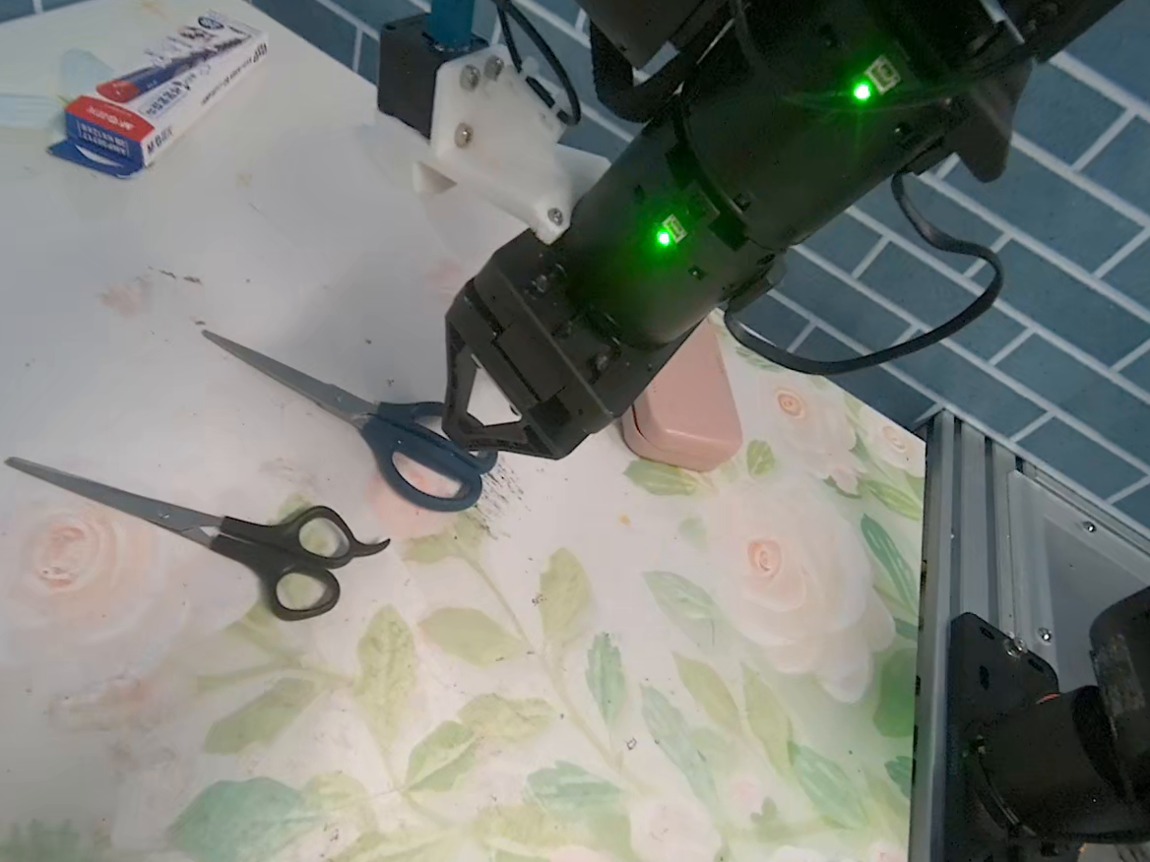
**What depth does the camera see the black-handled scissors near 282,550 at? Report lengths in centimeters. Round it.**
30 cm.

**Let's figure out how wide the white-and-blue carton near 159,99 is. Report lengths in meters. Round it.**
0.05 m.

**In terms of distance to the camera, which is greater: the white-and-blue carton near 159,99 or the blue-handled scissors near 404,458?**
The white-and-blue carton.

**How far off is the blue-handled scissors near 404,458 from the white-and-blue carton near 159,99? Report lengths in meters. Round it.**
0.28 m.

